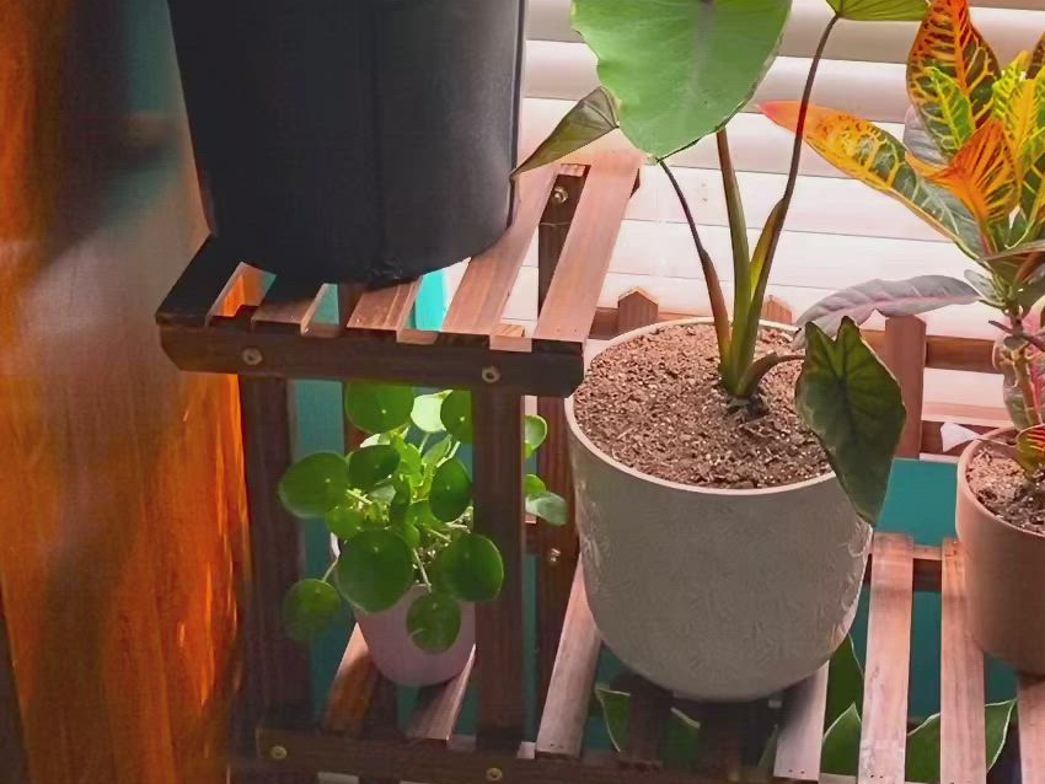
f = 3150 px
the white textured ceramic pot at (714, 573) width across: 20cm
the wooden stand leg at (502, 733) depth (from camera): 225cm
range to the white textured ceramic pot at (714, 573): 215cm
